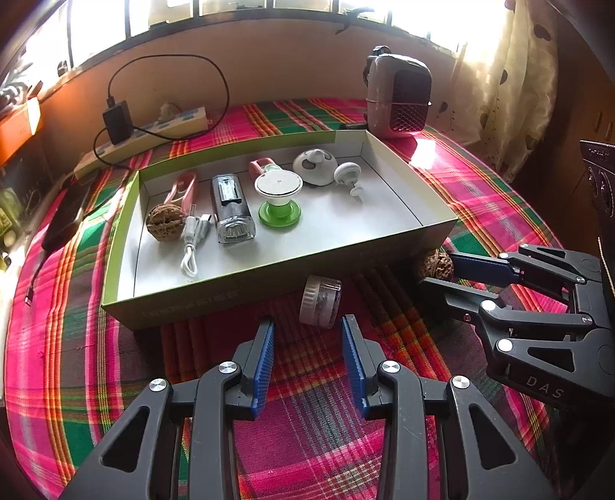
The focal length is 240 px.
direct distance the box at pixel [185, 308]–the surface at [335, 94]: 0.535 metres.
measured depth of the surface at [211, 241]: 0.165 metres.
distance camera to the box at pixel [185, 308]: 0.117 metres.
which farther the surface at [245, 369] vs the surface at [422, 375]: The surface at [422, 375].
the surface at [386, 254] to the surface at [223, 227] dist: 0.108 metres.
